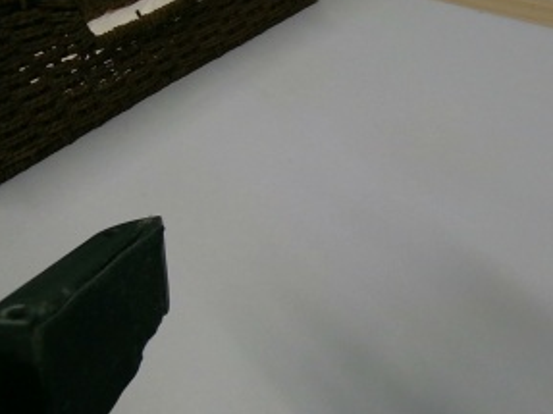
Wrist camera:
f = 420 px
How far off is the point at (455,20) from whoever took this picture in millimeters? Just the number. 361
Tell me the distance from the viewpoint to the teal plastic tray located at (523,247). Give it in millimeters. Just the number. Not in frame.
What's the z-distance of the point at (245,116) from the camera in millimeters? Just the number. 338
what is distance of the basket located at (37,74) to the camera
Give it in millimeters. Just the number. 331
